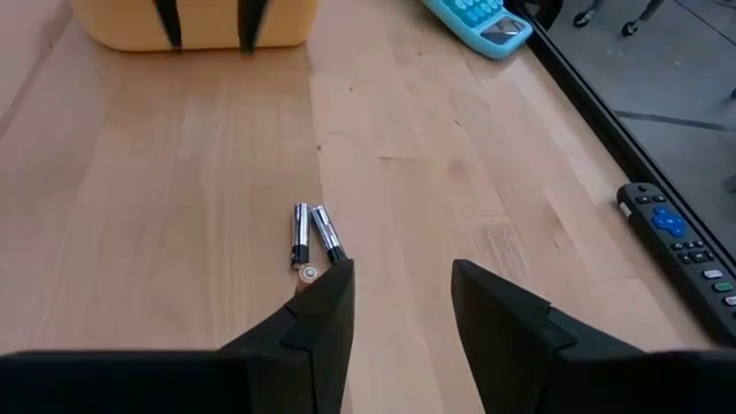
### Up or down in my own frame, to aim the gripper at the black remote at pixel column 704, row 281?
down

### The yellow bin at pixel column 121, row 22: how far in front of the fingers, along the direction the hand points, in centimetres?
around 19.8 cm

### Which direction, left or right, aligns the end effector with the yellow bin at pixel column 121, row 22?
left

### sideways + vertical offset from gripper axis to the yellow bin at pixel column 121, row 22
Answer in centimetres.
left by 18.9 cm; up by 8.8 cm

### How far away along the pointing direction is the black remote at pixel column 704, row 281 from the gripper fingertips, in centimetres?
around 13.3 cm

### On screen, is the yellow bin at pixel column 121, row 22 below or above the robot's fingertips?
above

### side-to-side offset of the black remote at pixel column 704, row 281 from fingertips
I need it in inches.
right by 8.9 in

